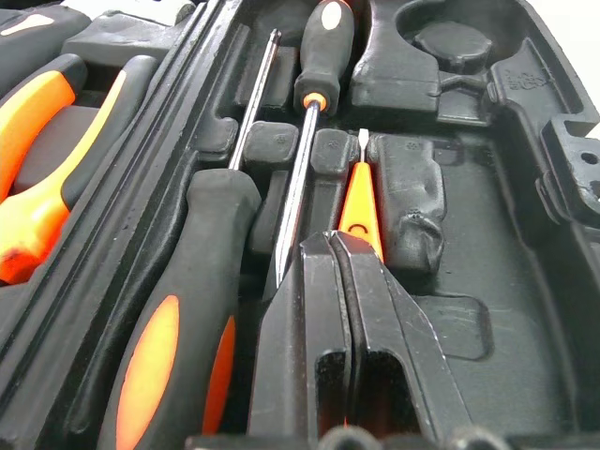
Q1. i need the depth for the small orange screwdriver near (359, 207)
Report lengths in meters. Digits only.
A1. 0.113

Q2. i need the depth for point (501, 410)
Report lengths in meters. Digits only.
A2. 0.095

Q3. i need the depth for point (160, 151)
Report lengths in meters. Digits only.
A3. 0.116

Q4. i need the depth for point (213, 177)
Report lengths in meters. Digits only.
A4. 0.110

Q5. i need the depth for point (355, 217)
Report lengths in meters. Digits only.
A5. 0.111

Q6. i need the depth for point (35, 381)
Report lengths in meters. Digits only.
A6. 0.079

